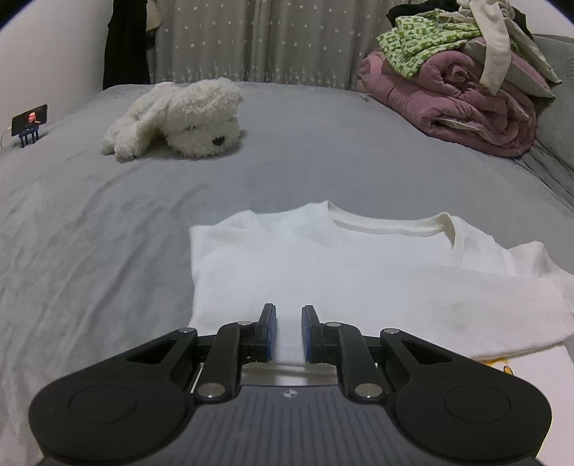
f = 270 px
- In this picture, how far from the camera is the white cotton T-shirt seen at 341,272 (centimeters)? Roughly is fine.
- 20 cm
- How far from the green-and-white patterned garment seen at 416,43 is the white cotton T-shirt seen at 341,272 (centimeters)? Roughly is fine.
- 90 cm
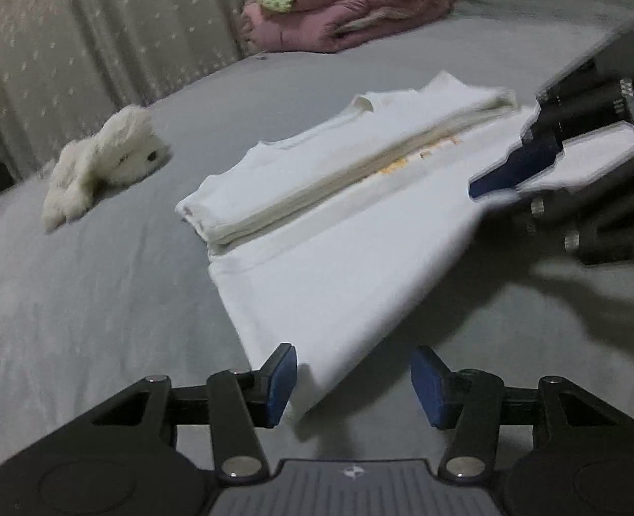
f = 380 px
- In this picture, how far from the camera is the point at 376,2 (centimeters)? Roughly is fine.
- 91 cm
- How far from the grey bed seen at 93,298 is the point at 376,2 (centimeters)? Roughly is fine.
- 104 cm
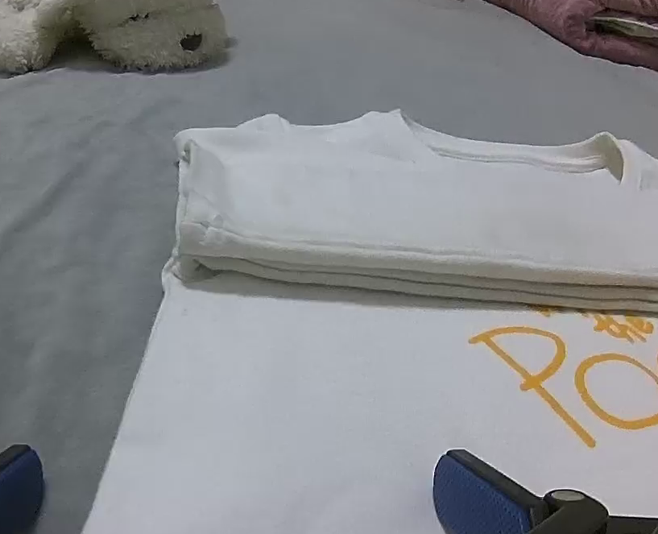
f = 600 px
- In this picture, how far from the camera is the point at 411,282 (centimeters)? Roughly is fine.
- 21 cm
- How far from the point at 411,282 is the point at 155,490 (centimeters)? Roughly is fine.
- 12 cm
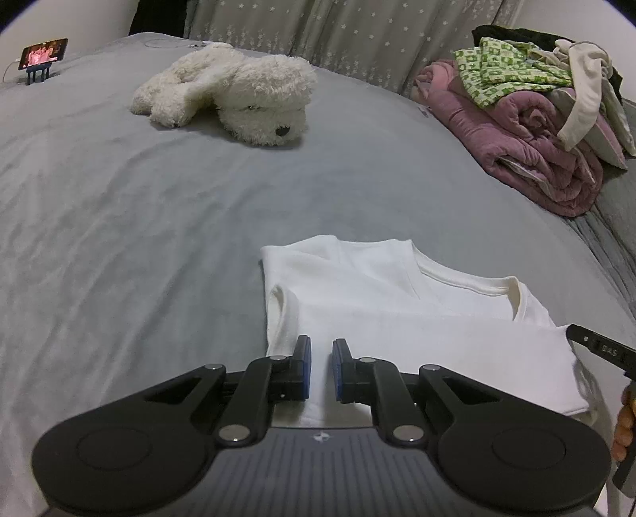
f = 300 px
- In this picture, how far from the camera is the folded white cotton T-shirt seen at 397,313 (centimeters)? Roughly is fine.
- 20 cm
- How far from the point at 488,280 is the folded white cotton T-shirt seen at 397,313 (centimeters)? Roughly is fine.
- 15 cm
